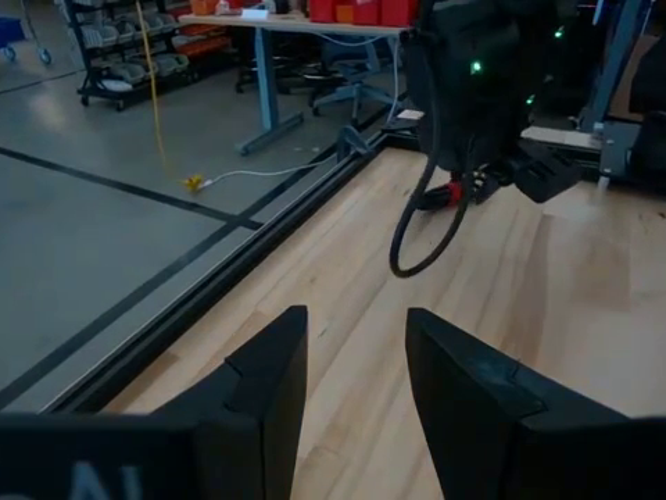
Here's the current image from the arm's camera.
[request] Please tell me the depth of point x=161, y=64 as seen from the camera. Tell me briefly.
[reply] The range from the camera to point x=161, y=64 is 404.8cm.
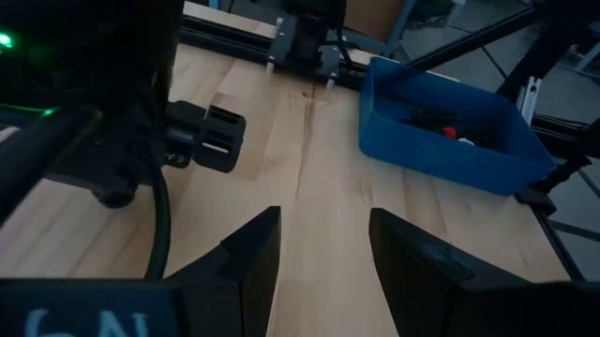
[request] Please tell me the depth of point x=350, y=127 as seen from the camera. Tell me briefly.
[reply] The range from the camera to point x=350, y=127 is 45.8cm.
